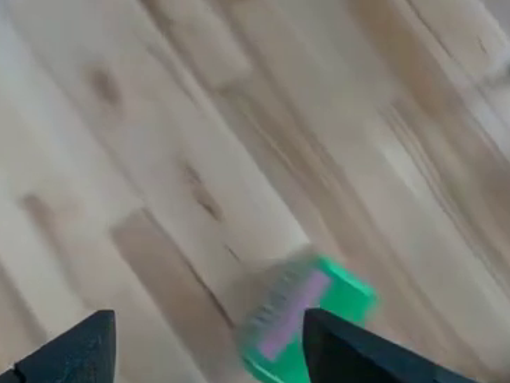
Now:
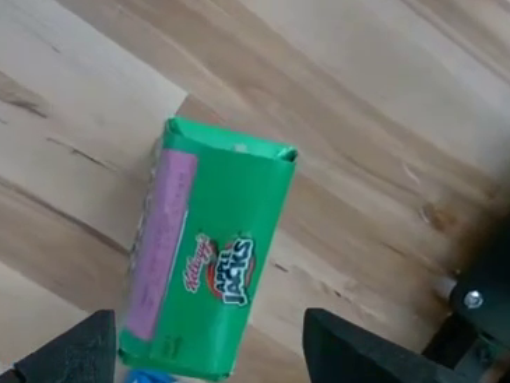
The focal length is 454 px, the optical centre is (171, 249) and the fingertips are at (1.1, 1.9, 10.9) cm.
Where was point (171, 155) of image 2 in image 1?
[317, 274]
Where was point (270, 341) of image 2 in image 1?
out of view
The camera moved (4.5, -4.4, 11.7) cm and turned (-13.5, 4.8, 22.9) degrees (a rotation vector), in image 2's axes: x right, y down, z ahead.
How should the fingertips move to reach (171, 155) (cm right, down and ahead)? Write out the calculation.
In image 1: (317, 274)
Lens distortion: small
Corrected for the turn = (317, 274) rotated by (13.5, -4.8, -22.9) degrees = (257, 117)
Parallax in x = 257 − 171 = 86 px
Pixels from centre = 257 − 171 = 86 px
Depth = (focal length × move right − pixels from centre × move ahead) / parallax = (454 × 4.5 − 86 × 11.7) / 86 = (2043 − 1006.2) / 86 = 1036.8 / 86 = 12.1 cm
Right of the camera = (x − centre x) × depth / focal length = (171 − 171) × 12.1 / 454 = 0.0 cm
Down from the camera = (y − centre y) × depth / focal length = (155 − 249) × 12.1 / 454 = -2.5 cm
From the fingertips = (right, down, depth) − fingertips = (0.0, -2.5, 12.1) − (1.1, 1.9, 10.9) = (-1.1, -4.4, 1.2) cm
Between the fingers? no
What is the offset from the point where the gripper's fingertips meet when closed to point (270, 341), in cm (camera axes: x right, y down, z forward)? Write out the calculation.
In image 1: out of view, so can't triangulate
Depth by eye ≈ 27.0 cm
Right of the camera = (x − centre x) × depth / focal length = (270 − 171) × 27.0 / 454 = 5.9 cm
Down from the camera = (y − centre y) × depth / focal length = (341 − 249) × 27.0 / 454 = 5.5 cm
From the fingertips = (right, down, depth) − fingertips = (5.9, 5.5, 27.0) − (1.1, 1.9, 10.9) = (4.8, 3.6, 16.1) cm
Between the fingers? no
